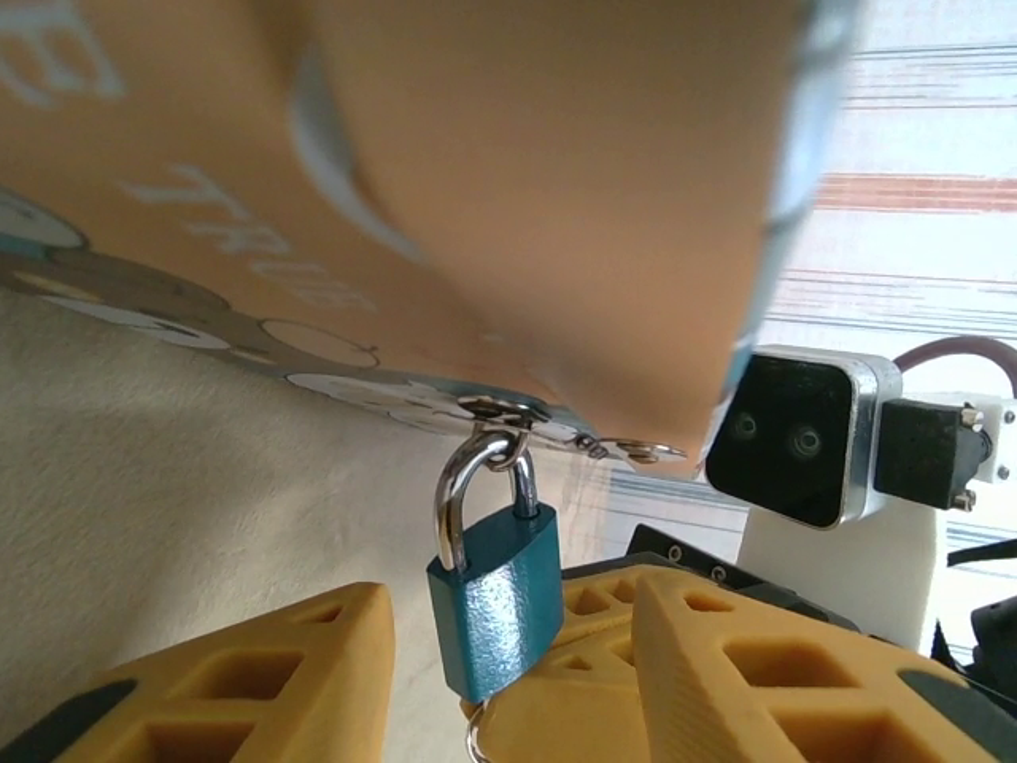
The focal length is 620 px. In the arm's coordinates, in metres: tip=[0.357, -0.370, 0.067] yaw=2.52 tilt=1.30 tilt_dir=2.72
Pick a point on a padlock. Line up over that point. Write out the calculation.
Padlock: at (494, 600)
Where the gripper would land: (455, 594)
Gap right in the image ≈ 0.003 m
Gap up in the image ≈ -0.003 m
Image right, in the arm's axes = (cos(yaw), sin(yaw)) = (cos(2.52), sin(2.52)) = (-0.813, 0.582)
Image up, in the arm's axes = (-sin(yaw), cos(yaw)) = (-0.582, -0.813)
Move = gap right * image right + gap up * image up = 0.003 * (-0.813, 0.582) + (-0.003) * (-0.582, -0.813) = (-0.001, 0.004) m
Goal = tip + move = (0.357, -0.370) + (-0.001, 0.004) = (0.356, -0.366) m
Length of the move = sqrt((-0.001)^2 + 0.004^2) = 0.004 m
Lined up to begin with (within 0.02 m)? 0.004 < 0.02, so yes
